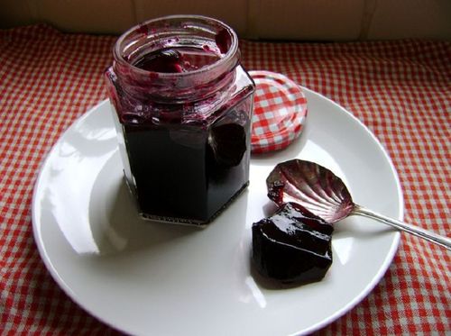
closest between the dark jelly chunk and the jar lid at pixel [276, 112] ... The dark jelly chunk.
the plate rim at pixel [301, 331] depth (from camera) ... 0.35m.
the jar rim at pixel [188, 74] distance from viewpoint ... 0.34m.
